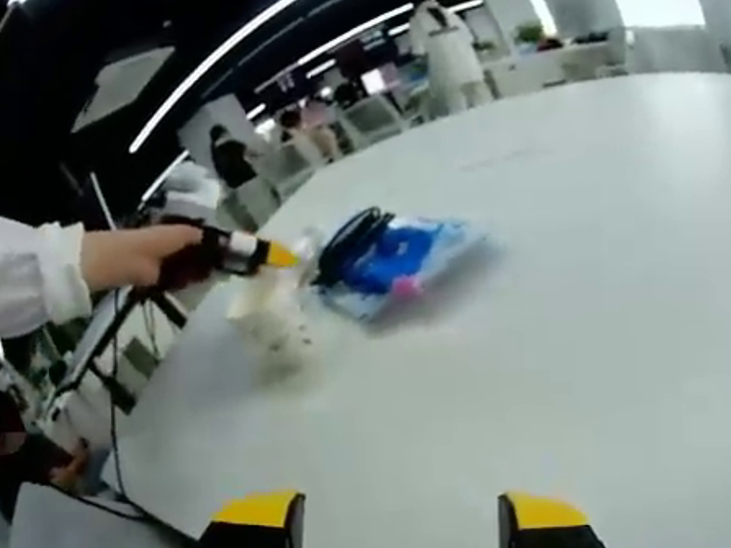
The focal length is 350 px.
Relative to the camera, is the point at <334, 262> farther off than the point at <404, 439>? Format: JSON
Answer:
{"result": true}
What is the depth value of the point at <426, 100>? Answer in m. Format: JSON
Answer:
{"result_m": 2.870}
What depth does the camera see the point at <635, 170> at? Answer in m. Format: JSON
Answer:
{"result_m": 0.310}
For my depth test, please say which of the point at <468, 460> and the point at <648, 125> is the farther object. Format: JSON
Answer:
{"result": "point at <648, 125>"}
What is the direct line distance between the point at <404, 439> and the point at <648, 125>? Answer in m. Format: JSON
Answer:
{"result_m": 0.606}
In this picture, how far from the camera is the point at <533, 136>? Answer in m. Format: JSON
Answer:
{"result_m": 0.535}
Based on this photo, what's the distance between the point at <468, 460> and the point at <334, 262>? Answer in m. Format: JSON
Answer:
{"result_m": 0.277}
